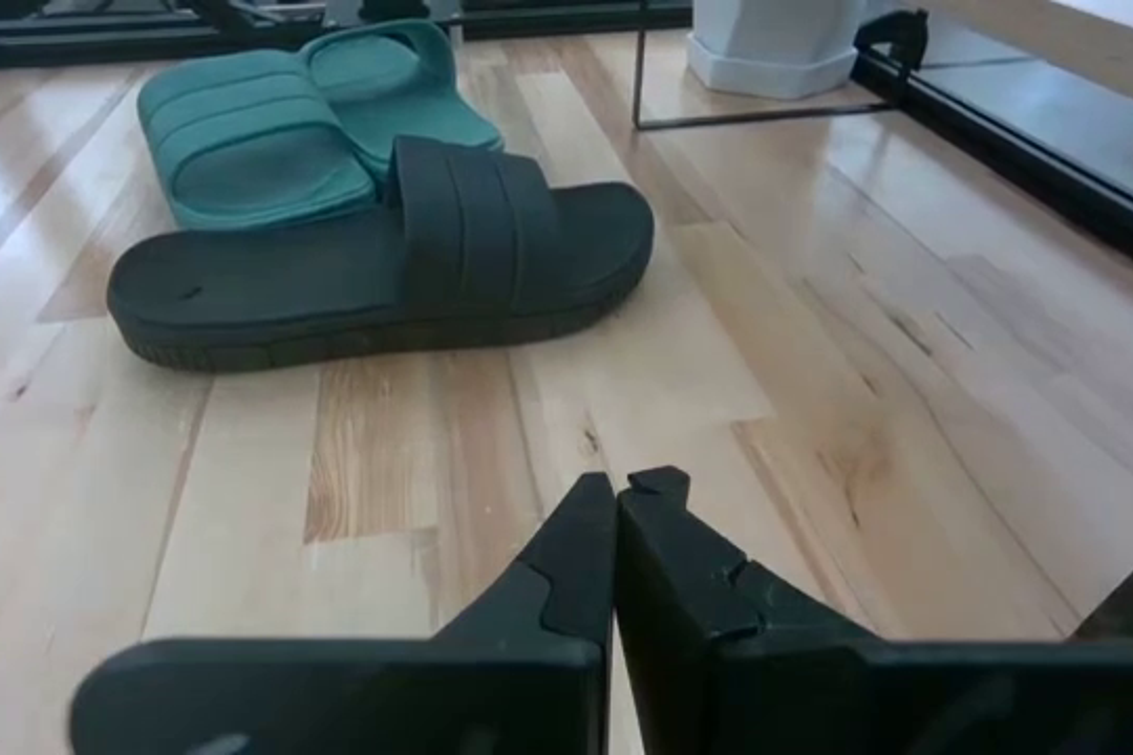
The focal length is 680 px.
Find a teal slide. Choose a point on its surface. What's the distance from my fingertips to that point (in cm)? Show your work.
Where the fingertips would meet: pixel (609, 495), depth ≈ 10.9 cm
Teal slide: pixel (275, 124), depth ≈ 35.6 cm
Forward = object depth - fingertip depth = 35.6 - 10.9 = 24.7 cm
Right of the fingertips ≈ -15.1 cm
Down from the fingertips ≈ -15.2 cm
Straight-line distance = sqrt(forward^2 + right^2 + down^2) = sqrt(24.7^2 + (-15.1)^2 + (-15.2)^2) = 32.7 cm
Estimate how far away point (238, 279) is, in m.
0.296
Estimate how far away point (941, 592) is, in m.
0.208
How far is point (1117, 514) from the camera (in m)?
0.229
